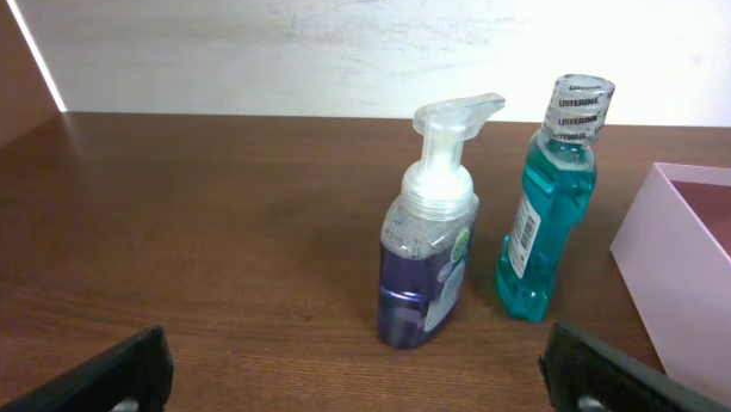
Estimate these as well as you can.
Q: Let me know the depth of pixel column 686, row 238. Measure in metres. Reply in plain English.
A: Close to 0.240 m.
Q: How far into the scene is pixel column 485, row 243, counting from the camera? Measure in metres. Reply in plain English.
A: Its depth is about 0.367 m.
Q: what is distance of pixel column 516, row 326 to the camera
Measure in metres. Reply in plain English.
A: Depth: 0.287 m.
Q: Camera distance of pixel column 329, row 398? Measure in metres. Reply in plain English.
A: Roughly 0.243 m.
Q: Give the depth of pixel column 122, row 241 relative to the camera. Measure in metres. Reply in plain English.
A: About 0.373 m from the camera.
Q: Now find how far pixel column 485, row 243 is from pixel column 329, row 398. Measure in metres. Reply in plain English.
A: It comes to 0.203 m.
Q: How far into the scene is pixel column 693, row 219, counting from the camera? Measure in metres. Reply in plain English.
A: The depth is 0.239 m.
